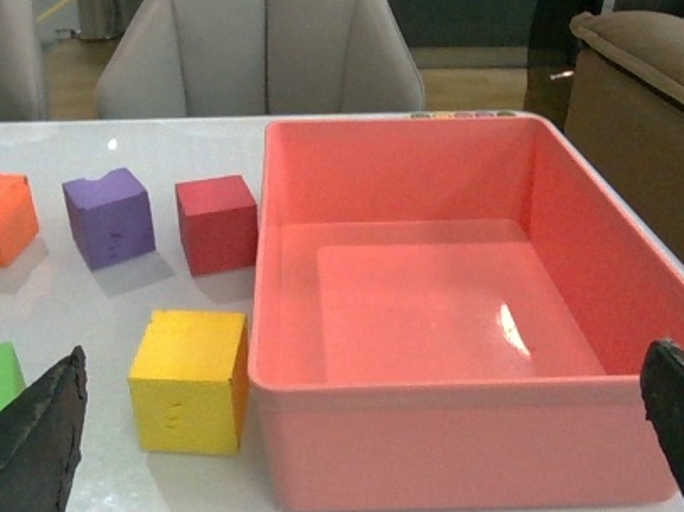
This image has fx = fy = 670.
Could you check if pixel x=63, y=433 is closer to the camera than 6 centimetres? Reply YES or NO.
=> NO
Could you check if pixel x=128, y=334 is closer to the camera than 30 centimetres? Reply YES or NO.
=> NO
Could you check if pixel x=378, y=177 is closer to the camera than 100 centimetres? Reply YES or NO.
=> YES
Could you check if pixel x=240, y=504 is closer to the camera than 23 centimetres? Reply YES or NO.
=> NO
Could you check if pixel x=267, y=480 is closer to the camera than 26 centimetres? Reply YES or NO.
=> NO
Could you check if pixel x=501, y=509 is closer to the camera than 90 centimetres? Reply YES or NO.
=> YES
